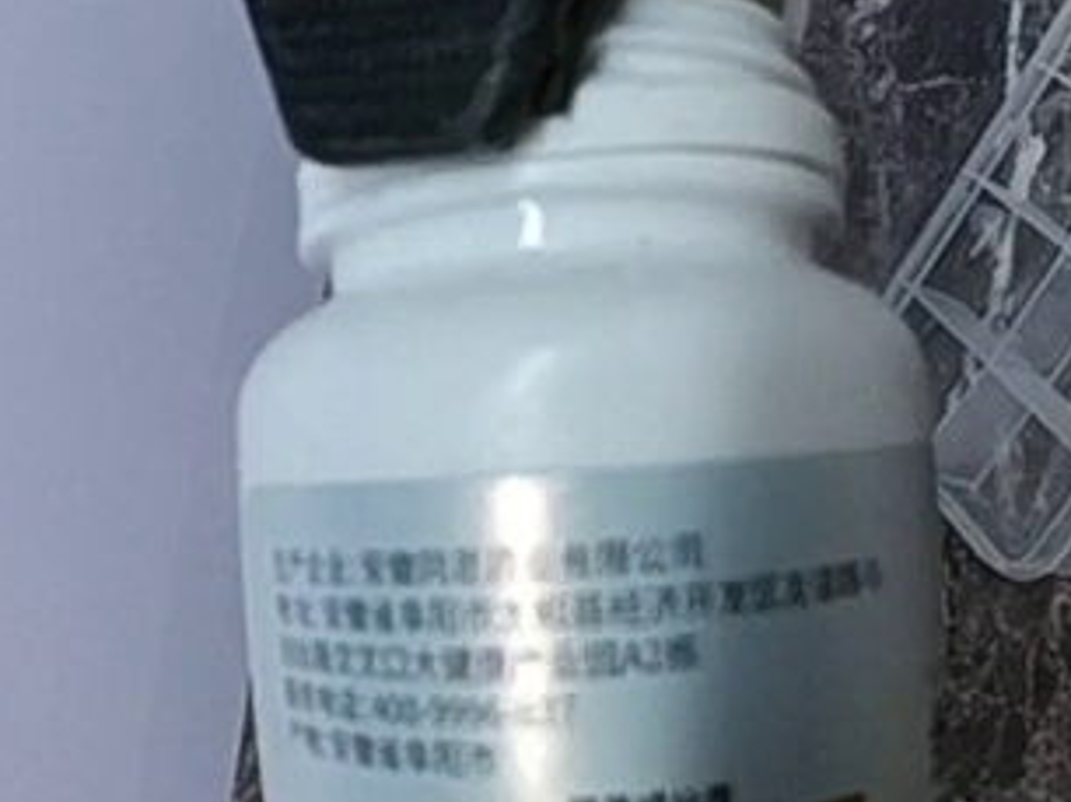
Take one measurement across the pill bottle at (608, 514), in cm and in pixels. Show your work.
Actual size ≈ 4.3 cm
Opposite edges: (246, 532), (932, 499)
Size in the image = √((932 - 246)² + (532 - 499)²) = 687 px
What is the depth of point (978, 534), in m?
0.22
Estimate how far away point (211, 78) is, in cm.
54.7
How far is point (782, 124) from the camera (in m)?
0.07
